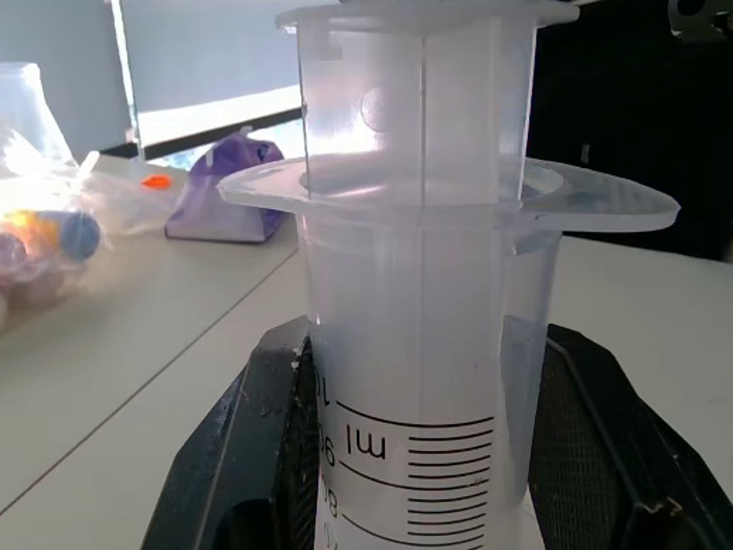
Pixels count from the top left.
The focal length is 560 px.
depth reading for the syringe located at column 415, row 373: 74 mm
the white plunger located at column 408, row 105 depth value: 70 mm
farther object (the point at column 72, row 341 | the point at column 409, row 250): The point at column 72, row 341
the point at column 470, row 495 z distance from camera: 81 mm
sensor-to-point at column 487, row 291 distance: 72 mm
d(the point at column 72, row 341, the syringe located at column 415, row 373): 364 mm
